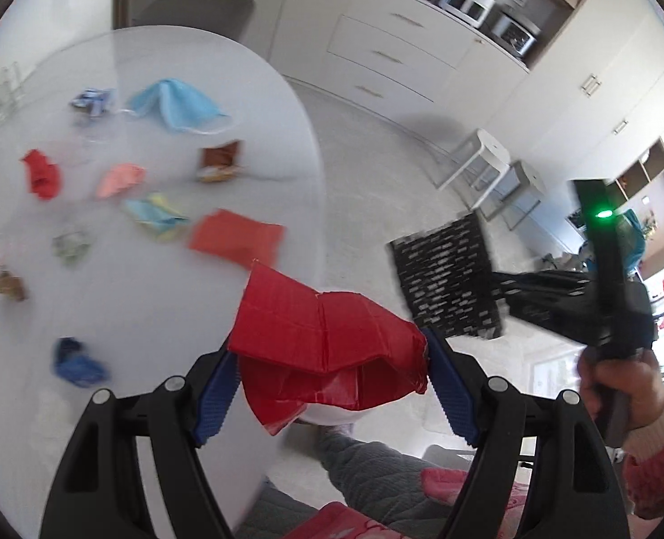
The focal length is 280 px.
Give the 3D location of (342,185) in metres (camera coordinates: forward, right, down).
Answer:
(1.361, 0.055, -0.427)

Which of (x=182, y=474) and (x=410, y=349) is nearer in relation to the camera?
(x=182, y=474)

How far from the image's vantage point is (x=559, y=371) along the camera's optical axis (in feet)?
4.573

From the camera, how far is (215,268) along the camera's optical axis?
0.234 metres

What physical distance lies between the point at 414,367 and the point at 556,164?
2.228 m

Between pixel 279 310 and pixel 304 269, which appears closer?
pixel 279 310

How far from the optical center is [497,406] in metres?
0.060

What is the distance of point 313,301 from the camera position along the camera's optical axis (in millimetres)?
110

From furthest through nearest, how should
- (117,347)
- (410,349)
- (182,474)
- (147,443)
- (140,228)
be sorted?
(140,228), (117,347), (147,443), (410,349), (182,474)

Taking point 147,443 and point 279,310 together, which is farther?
point 147,443

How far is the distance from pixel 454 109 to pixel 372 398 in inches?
76.28

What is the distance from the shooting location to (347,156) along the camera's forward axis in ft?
4.829

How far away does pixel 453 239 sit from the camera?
242mm

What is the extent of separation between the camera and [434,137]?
1.730 m

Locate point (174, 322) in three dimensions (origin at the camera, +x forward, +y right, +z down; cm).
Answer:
(20.3, -13.2, 4.5)

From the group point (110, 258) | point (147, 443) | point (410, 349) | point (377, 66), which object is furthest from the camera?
point (377, 66)

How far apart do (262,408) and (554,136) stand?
2.163 m

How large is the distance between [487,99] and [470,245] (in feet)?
5.690

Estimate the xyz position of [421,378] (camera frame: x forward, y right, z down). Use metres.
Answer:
(0.094, 0.033, 0.041)

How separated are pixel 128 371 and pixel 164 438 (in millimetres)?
181

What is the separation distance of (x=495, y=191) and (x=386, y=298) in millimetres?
1470

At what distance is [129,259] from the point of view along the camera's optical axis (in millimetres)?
208

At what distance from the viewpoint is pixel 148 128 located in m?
0.270
